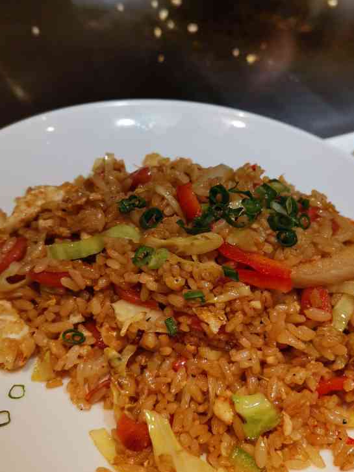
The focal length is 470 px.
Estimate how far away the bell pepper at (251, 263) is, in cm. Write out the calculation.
Endpoints: (219, 249), (290, 276)
Real size ≈ 2.8 cm
Size in the image = sqrt((290 - 219)^2 + (276 - 249)^2) = 76 px
Depth = focal length * real size / size in the image = 470 * 2.8 / 76 = 17.3 cm
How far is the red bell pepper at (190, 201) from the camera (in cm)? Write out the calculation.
Endpoints: (180, 184), (195, 218)
Real size ≈ 1.5 cm
Size in the image = sqrt((195 - 180)^2 + (218 - 184)^2) = 37 px
Depth = focal length * real size / size in the image = 470 * 1.5 / 37 = 19.1 cm
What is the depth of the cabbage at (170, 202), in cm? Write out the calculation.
Endpoints: (155, 184), (184, 216)
Real size ≈ 1.9 cm
Size in the image = sqrt((184 - 155)^2 + (216 - 184)^2) = 43 px
Depth = focal length * real size / size in the image = 470 * 1.9 / 43 = 20.8 cm
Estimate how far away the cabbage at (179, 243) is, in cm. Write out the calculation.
Endpoints: (145, 244), (222, 238)
Real size ≈ 2.8 cm
Size in the image = sqrt((222 - 145)^2 + (244 - 238)^2) = 77 px
Depth = focal length * real size / size in the image = 470 * 2.8 / 77 = 17.1 cm
